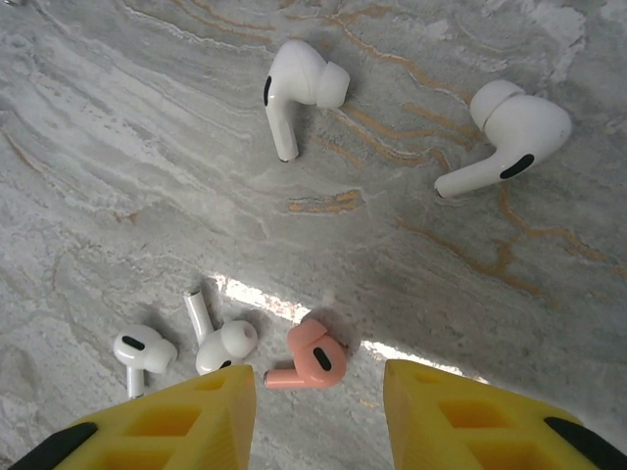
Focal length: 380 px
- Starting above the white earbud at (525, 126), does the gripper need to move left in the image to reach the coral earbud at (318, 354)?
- yes
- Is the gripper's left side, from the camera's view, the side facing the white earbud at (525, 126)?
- no
